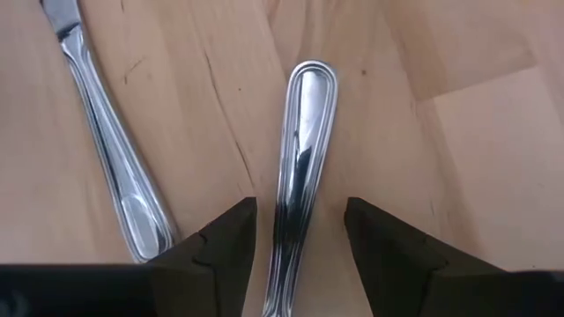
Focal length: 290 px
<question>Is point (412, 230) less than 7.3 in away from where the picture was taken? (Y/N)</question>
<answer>Y</answer>
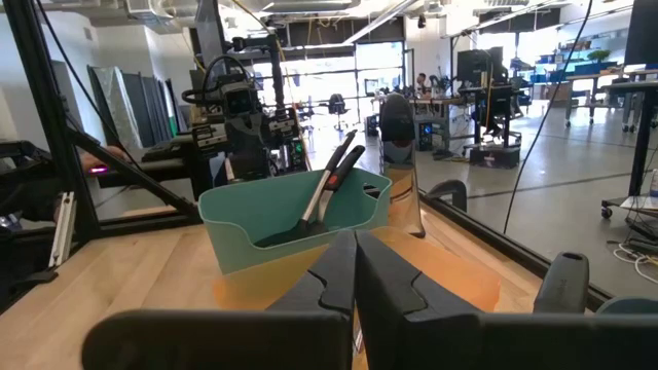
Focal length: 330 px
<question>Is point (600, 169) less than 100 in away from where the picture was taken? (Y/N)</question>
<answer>N</answer>
